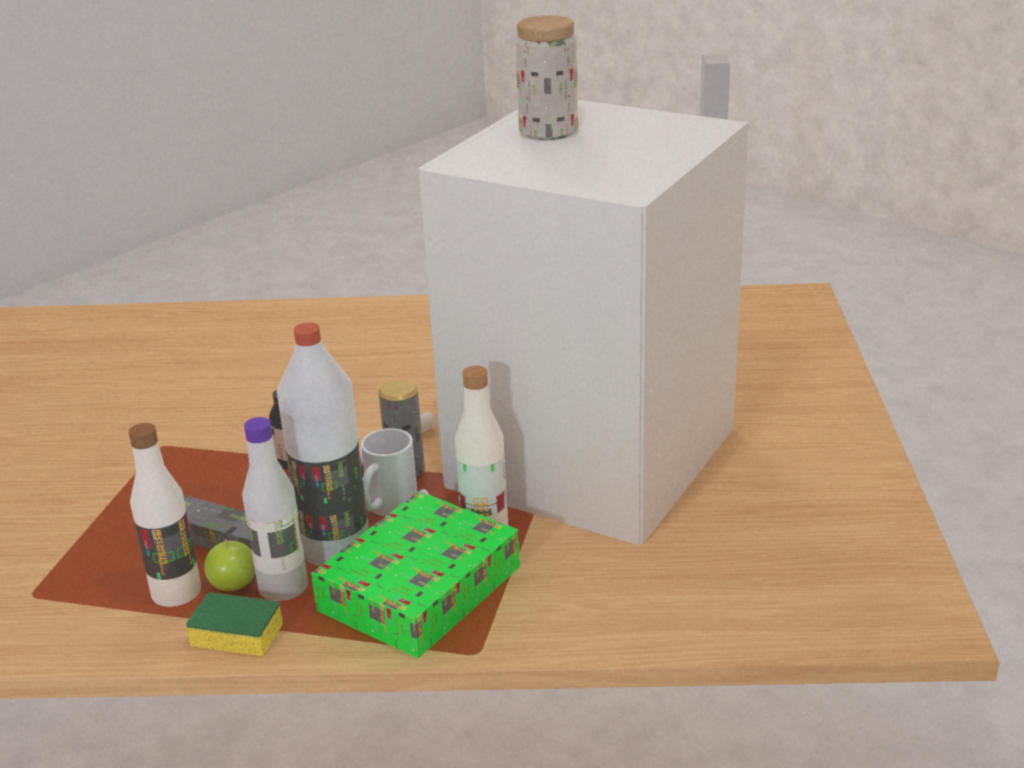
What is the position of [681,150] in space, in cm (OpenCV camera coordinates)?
(20.3, -27.9, 156.3)

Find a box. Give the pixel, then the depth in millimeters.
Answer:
(416, 572), 1515 millimeters

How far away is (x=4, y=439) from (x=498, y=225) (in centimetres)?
87.6

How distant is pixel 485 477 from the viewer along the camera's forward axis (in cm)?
160.8

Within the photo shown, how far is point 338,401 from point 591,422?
1.004 feet

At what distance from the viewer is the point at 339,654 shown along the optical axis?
1.484m

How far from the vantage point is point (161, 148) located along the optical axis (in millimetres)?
4355

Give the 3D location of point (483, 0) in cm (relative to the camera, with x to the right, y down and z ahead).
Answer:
(-11.4, -153.0, 522.0)

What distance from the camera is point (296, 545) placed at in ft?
5.087

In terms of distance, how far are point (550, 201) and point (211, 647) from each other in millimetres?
638

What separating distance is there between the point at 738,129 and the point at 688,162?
0.131 m

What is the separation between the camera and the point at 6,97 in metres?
3.904

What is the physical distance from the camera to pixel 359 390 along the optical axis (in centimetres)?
200.7

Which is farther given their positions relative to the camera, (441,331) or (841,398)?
(841,398)

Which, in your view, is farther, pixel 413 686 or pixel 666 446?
pixel 666 446

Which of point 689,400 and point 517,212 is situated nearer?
point 517,212

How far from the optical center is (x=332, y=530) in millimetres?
1597

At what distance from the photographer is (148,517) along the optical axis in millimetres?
1506
